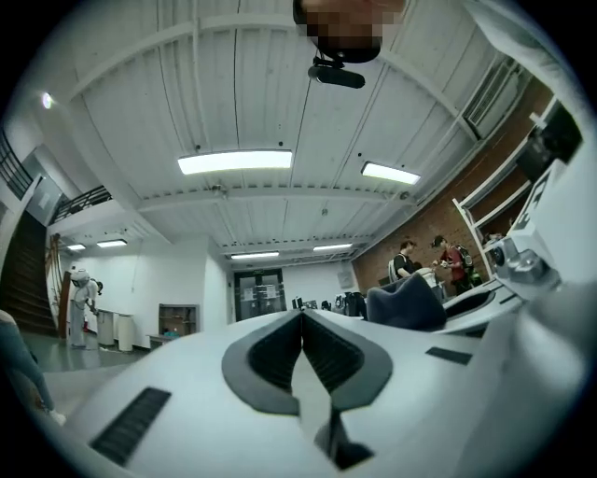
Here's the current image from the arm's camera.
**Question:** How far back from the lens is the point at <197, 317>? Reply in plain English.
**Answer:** Relative to the camera, the point at <197, 317> sits at a depth of 2.18 m.

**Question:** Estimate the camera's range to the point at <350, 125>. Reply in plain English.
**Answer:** Along the camera's viewing axis, the point at <350, 125> is 1.50 m out.

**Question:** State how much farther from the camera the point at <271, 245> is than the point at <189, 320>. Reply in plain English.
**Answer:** Compared with the point at <189, 320>, the point at <271, 245> is farther from the lens by 2.06 m.

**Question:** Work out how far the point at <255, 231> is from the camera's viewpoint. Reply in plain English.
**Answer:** Relative to the camera, the point at <255, 231> sits at a depth of 3.49 m.

